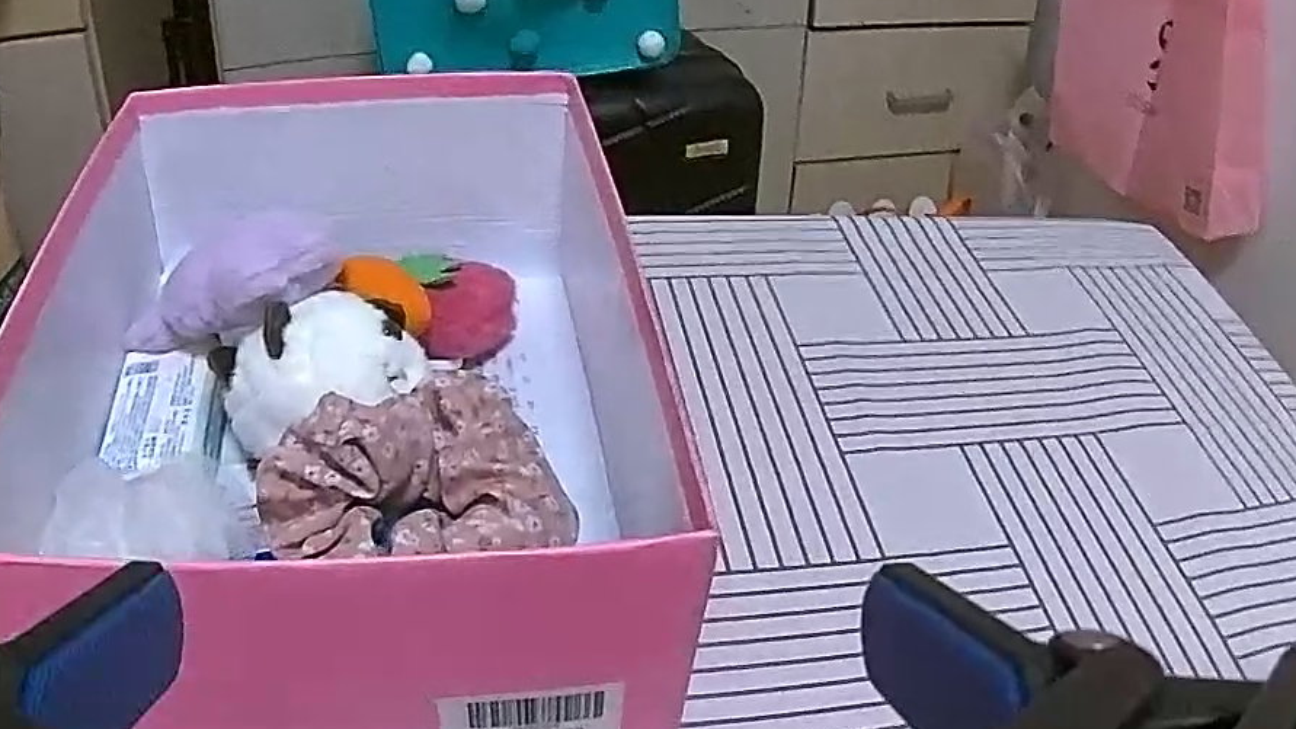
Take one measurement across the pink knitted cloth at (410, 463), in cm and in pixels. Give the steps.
Physical size ≈ 9.3 cm
Edge pixels: (257, 473), (544, 456)
Size in pixels = sqrt((544 - 257)^2 + (473 - 456)^2) = 288 px
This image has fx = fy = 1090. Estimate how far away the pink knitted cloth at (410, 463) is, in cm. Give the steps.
Depth = focal length * physical size / size in pixels = 1090 * 9.3 / 288 = 35.2 cm
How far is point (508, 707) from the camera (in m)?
0.27
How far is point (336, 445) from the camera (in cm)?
33.1
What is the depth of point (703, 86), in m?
1.06
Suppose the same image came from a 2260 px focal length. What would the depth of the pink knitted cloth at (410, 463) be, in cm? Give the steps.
Depth = focal length * physical size / size in pixels = 2260 * 9.3 / 288 = 73.0 cm
